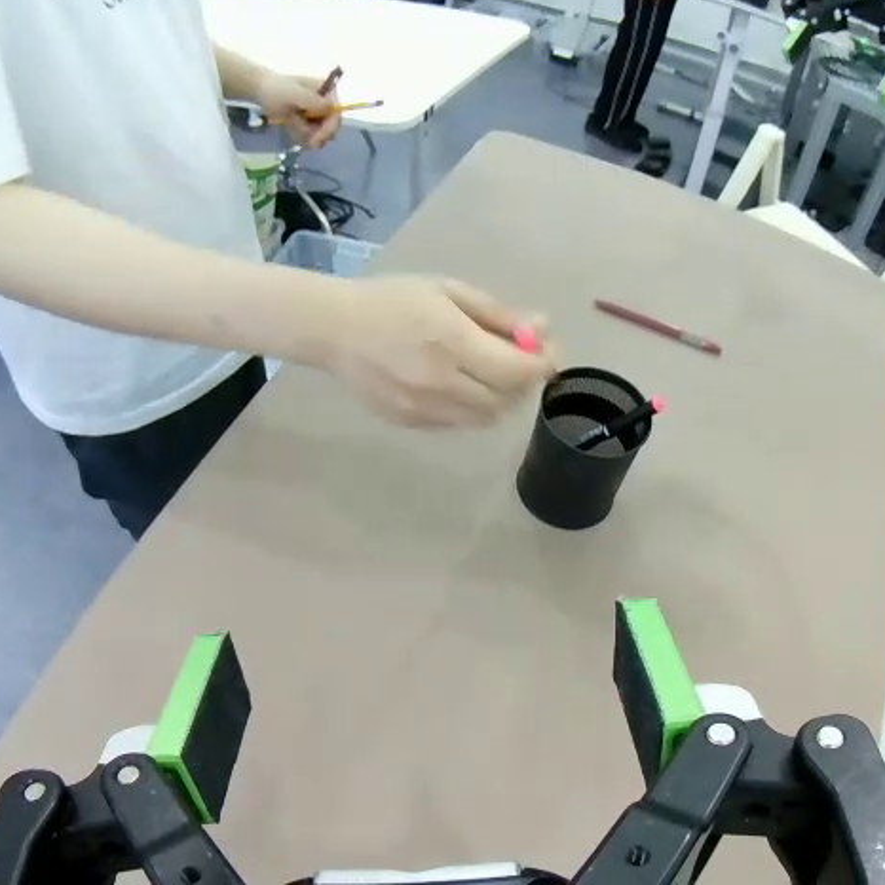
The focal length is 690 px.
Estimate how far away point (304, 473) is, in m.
0.56
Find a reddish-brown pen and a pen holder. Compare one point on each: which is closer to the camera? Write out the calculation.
Reddish-brown pen: at (606, 306), depth ≈ 69.2 cm
Pen holder: at (568, 487), depth ≈ 49.7 cm
Depths: 49.7 < 69.2
Closer: pen holder
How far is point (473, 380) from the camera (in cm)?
39.3
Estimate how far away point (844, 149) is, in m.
2.24
